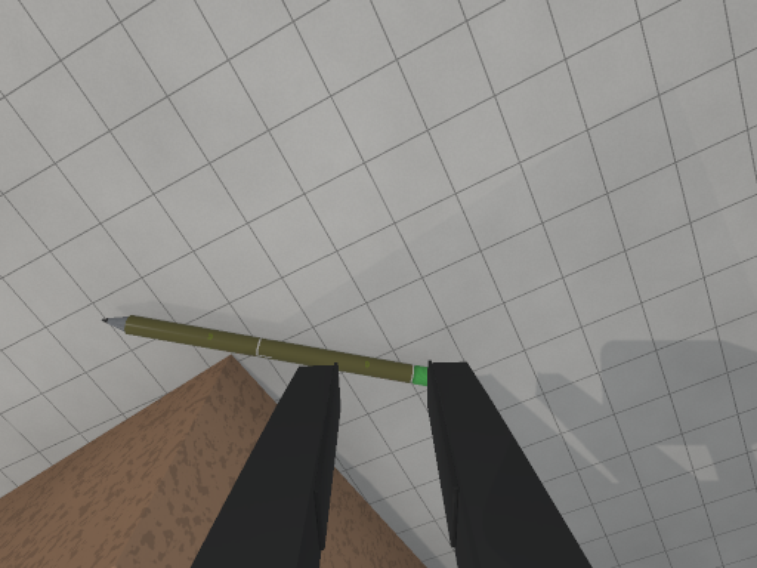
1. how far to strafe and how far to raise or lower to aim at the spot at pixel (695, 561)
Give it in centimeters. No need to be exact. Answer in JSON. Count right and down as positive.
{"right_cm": 16, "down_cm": 17}
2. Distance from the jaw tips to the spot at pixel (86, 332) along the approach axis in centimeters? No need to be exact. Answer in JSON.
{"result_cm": 9}
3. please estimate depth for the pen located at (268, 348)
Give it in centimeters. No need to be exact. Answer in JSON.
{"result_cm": 18}
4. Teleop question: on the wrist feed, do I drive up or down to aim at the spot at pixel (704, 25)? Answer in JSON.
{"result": "up"}
